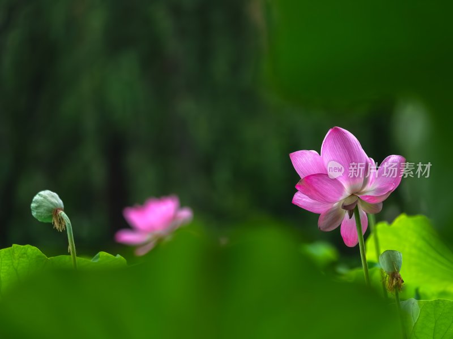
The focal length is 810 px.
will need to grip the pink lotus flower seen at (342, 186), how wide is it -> 15 cm.
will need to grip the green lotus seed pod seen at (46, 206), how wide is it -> 5 cm.
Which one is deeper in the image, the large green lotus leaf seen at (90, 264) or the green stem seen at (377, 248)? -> The green stem.
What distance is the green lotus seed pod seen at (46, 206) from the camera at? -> 130 cm.
